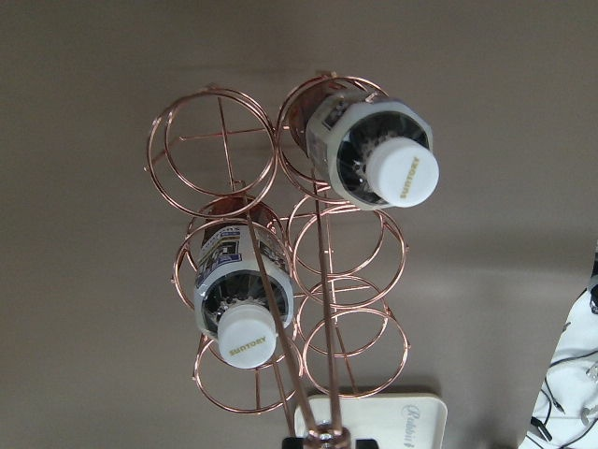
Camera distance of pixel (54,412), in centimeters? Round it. 65 cm.
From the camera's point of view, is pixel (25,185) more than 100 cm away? Nope.
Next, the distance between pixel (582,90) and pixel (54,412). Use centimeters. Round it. 81 cm.
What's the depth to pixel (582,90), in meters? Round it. 0.45 m.
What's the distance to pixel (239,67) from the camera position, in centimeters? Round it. 43 cm.
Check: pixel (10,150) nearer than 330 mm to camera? Nope.
